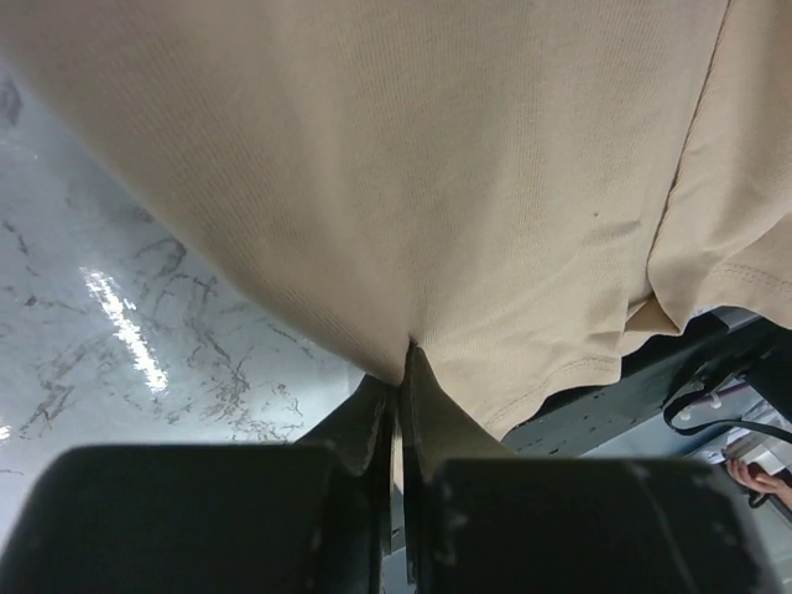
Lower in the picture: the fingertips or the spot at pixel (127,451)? In the picture, the spot at pixel (127,451) appears lower than the fingertips.
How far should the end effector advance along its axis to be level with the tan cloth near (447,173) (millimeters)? Around 8 millimeters to go.
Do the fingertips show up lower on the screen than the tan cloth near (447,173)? Yes.
